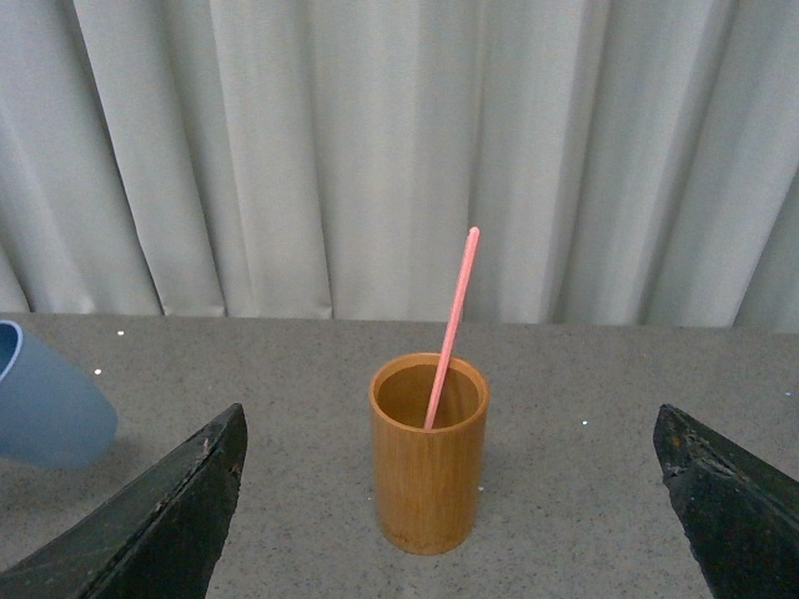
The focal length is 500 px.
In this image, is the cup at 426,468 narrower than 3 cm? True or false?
false

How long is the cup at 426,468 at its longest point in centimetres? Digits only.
14.8

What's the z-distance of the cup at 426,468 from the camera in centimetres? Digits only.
32.3

